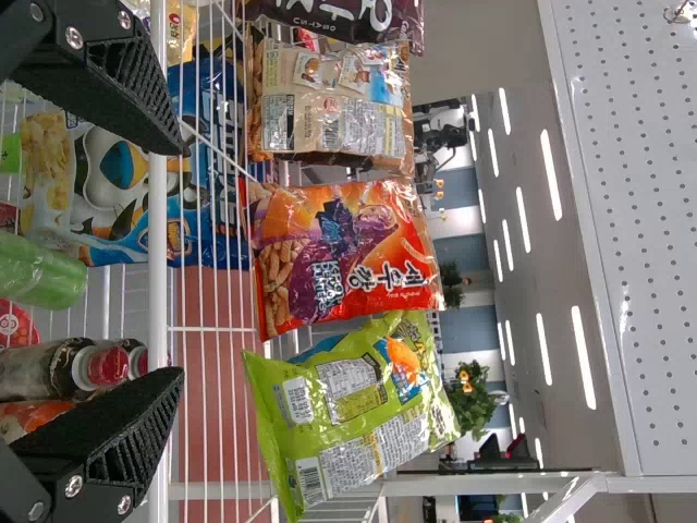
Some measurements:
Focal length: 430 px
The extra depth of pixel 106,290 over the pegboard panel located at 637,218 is 13.9 centimetres.
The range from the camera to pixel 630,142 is 45.4 centimetres.
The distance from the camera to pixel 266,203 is 45.1 centimetres.
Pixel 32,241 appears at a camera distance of 47.9 centimetres.
